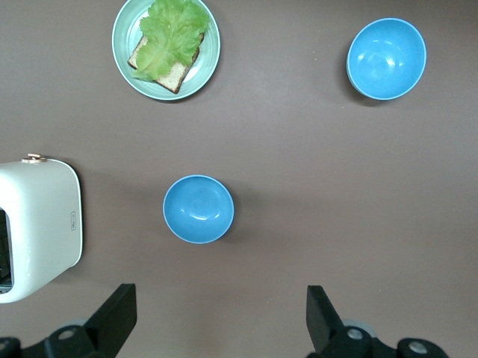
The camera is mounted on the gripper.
Input: Does the bowl at (387, 52) appear somewhere other than left of the photo's centre?
Output: yes
Input: Could the gripper sweep through the whole right half of the photo and hit the toaster?
Output: no
